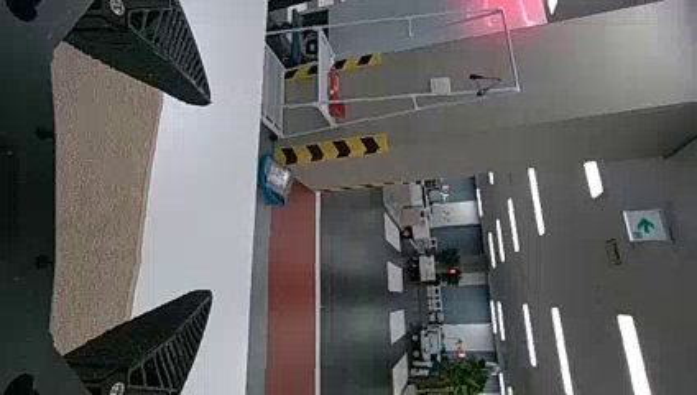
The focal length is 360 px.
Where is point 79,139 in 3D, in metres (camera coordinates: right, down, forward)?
(-0.238, -0.049, 0.307)

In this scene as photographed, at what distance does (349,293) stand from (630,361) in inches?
109.45

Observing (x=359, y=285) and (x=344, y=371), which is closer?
(x=344, y=371)

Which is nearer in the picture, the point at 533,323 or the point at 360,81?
the point at 360,81

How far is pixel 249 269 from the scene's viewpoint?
56.1cm

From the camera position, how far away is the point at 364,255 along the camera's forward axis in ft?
16.444

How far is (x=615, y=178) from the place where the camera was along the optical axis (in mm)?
3291

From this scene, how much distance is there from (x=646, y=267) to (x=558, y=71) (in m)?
1.971

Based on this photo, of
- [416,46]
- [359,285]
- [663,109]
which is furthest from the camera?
[359,285]

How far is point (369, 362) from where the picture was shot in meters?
4.670

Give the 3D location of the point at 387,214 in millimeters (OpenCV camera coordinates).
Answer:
(677, 381, 7284)

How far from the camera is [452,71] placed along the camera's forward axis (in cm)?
228.3

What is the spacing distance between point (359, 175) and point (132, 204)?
2432 millimetres

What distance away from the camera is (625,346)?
333.7 centimetres

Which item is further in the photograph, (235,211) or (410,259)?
(410,259)

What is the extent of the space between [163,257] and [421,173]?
8.230 feet

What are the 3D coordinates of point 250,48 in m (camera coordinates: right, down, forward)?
(-0.183, -0.262, 0.632)

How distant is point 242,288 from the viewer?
54.0cm

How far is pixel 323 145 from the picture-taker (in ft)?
7.824

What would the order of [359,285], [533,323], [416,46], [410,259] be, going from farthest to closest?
[410,259], [533,323], [359,285], [416,46]

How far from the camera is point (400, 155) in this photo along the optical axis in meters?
2.430

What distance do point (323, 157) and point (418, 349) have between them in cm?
807.2

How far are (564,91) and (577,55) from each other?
251 millimetres
